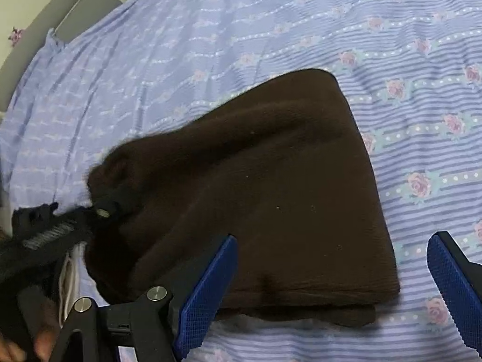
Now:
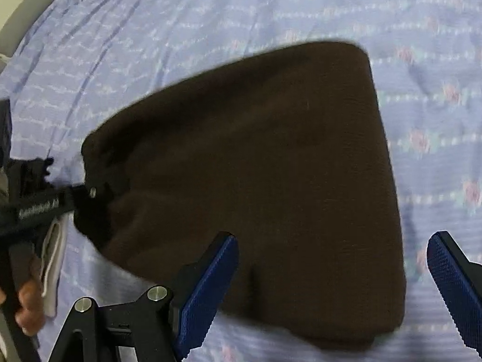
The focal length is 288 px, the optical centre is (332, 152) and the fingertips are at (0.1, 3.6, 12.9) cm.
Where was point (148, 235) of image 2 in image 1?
[156, 259]
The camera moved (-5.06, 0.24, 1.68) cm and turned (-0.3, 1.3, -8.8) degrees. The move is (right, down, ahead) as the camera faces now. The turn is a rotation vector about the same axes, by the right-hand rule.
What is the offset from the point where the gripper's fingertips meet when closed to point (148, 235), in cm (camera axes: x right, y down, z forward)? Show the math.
Same point in image 1: (156, 259)
Lens distortion: too large to triangulate
Depth: about 19.1 cm
Right of the camera: about -14.9 cm
Down from the camera: about 6.7 cm
Offset = (right, down, depth) - fingertips = (-14.9, 6.7, 19.1) - (0.1, 3.6, 12.9) = (-15.0, 3.1, 6.2) cm
Is that point where the fingertips would close? no
